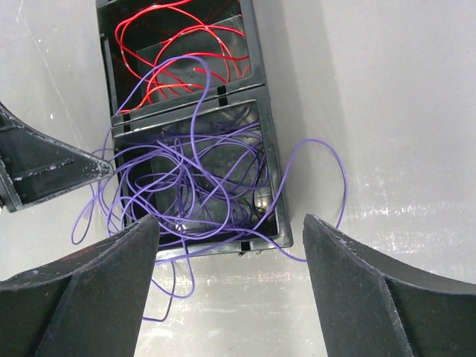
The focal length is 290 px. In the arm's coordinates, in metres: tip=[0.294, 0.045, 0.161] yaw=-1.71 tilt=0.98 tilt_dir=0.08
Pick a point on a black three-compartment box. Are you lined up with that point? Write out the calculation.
Black three-compartment box: at (240, 96)
Spot straight below the gripper: (260, 215)
Offset right in the picture ≈ -0.015 m
Offset up in the picture ≈ 0.090 m
Picture right, in the arm's axes = (cos(yaw), sin(yaw)) = (cos(-1.71), sin(-1.71)) = (-0.139, -0.990)
Picture up, in the arm's axes = (-sin(yaw), cos(yaw)) = (0.990, -0.139)
Move = offset right * picture right + offset up * picture up = -0.015 * (-0.139, -0.990) + 0.090 * (0.990, -0.139) = (0.091, 0.002) m
Goal = tip + move = (0.294, 0.045) + (0.091, 0.002) = (0.385, 0.047) m
Distance to move = sqrt(0.091^2 + 0.002^2) = 0.091 m
Lined up (within 0.02 m)? 0.091 >= 0.02, so no
